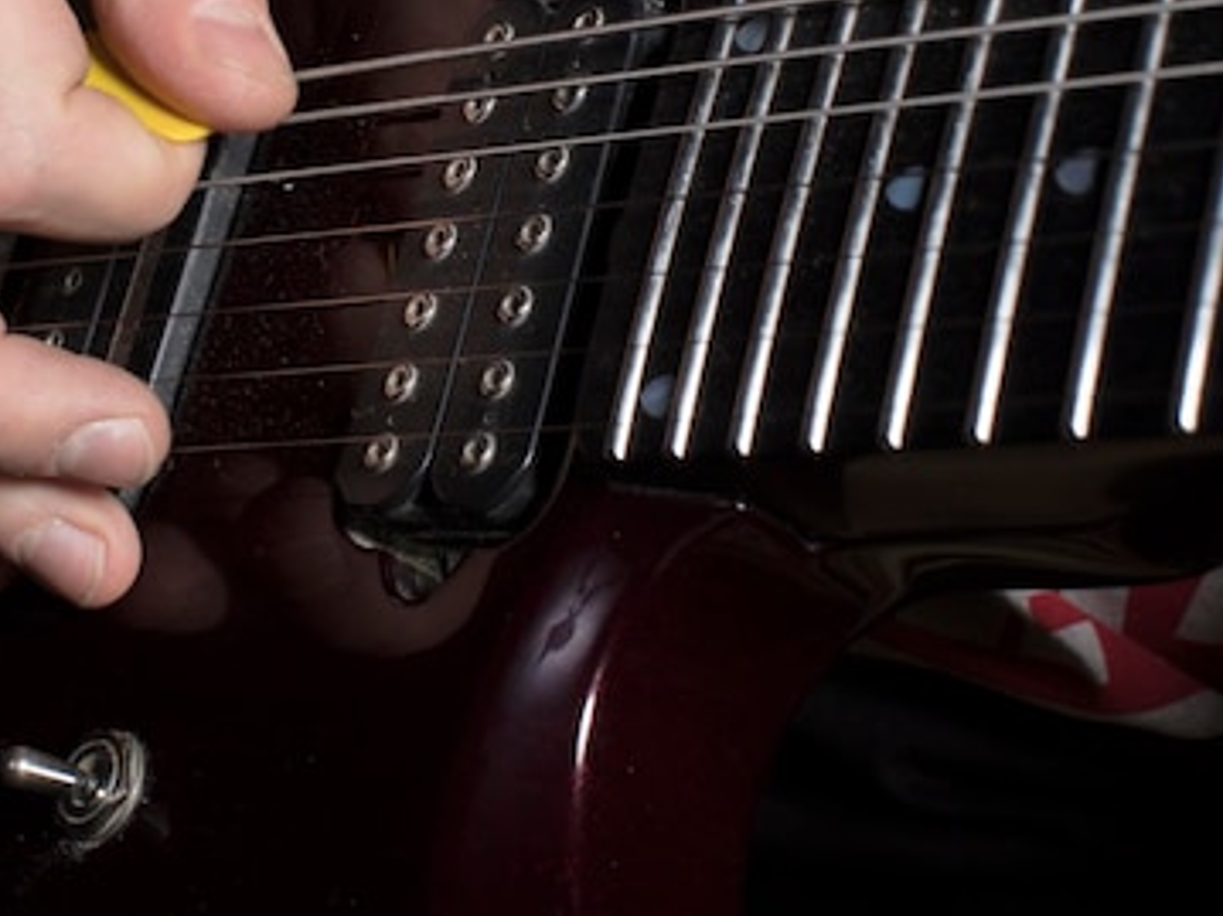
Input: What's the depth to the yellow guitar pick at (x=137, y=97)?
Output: about 424 mm
